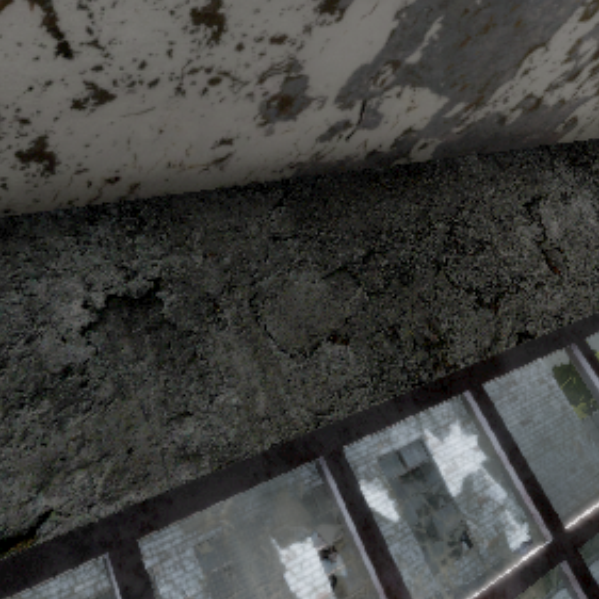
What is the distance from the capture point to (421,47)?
4.34m

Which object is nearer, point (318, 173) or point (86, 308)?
point (86, 308)

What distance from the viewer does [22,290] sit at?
3964 millimetres

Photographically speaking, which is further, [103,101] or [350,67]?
[350,67]

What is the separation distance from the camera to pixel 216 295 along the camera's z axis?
4.46m

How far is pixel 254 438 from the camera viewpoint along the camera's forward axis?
4115mm

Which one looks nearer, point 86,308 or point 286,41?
point 286,41

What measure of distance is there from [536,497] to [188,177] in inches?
125

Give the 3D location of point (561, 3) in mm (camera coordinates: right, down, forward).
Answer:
(1912, -2161, 4571)

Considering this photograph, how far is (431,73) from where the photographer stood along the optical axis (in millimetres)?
4695

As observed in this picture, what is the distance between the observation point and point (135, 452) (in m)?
3.81

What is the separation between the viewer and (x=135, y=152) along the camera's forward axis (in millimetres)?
4085

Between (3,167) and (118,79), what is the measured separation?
82cm

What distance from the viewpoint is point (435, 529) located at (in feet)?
117

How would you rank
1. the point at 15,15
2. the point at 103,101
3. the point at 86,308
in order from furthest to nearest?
the point at 86,308
the point at 103,101
the point at 15,15

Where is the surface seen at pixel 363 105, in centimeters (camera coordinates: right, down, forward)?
(46, -140, 470)

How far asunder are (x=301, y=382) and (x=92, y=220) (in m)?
1.65

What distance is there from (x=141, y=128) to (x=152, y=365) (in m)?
1.36

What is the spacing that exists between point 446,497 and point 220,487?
32.0 m

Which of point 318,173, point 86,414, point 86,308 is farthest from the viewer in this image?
point 318,173

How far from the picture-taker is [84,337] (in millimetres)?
3985

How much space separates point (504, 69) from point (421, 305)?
78.1 inches

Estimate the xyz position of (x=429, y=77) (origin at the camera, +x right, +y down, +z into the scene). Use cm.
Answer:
(95, -163, 473)
